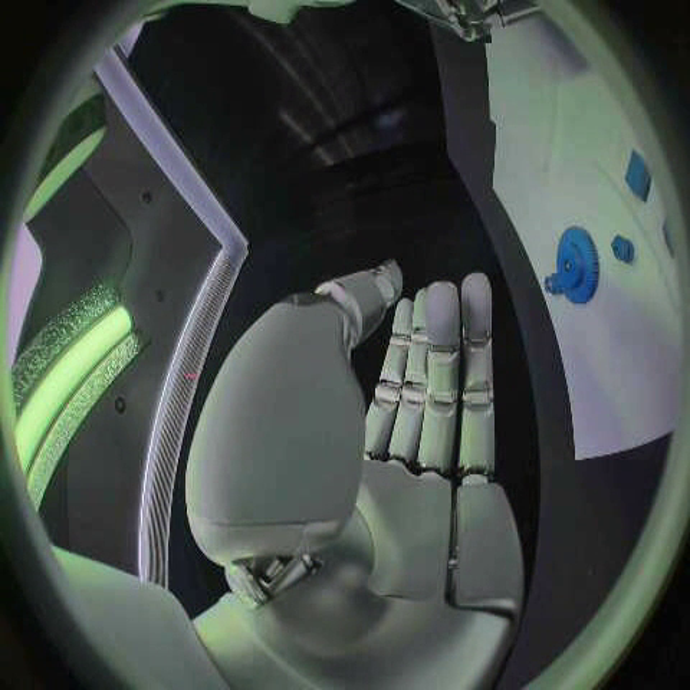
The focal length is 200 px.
the point at (x=204, y=293) range from camera - 148cm
the point at (x=230, y=269) depth (from camera) - 170cm
camera distance difference the point at (x=219, y=281) vs the point at (x=176, y=306) - 34cm
